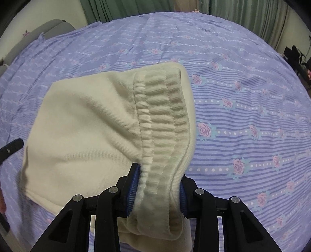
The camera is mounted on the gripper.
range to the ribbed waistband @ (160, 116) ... 119 millimeters.
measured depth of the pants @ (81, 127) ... 141 millimeters.
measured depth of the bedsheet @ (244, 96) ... 178 millimeters.
